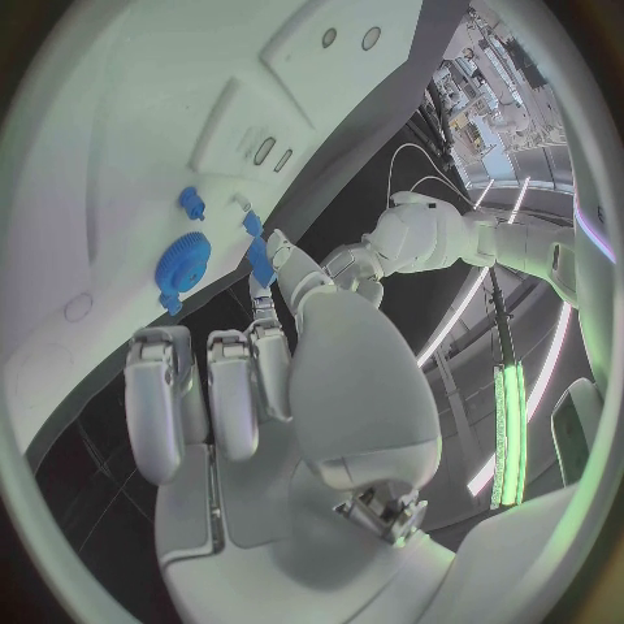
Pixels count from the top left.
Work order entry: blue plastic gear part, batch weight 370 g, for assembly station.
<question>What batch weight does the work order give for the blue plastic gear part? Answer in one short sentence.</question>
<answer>The batch weight is 370 g.</answer>
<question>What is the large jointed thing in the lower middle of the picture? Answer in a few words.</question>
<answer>A robot hand</answer>
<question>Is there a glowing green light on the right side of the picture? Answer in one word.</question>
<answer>Yes</answer>
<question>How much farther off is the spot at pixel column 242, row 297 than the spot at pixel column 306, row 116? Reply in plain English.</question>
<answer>32.7in farther.</answer>
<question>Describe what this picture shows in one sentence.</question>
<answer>A fisheye view shows a pale robot hand beside a white surface with blue plastic parts on it, with another robot arm and bright strip lights in the background.</answer>
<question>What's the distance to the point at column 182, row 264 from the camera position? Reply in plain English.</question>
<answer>Looks like 5.2in.</answer>
